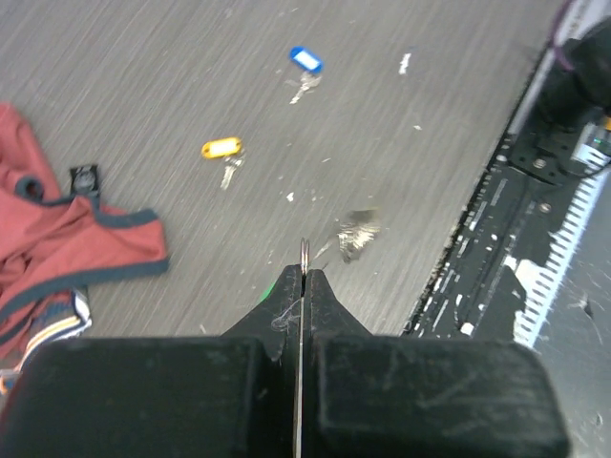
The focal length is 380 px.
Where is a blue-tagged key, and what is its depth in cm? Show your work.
Pixel: (302, 56)
Edges: (292, 48), (320, 71)
Size in pixels = sqrt((320 - 292)^2 + (71 - 48)^2) = 36 px
True size ≈ 4.9 cm
Depth = focal length * true size / size in pixels = 380 * 4.9 / 36 = 51.7 cm
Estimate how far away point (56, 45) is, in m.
0.490
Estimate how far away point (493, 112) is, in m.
0.475
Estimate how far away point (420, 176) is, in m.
0.459
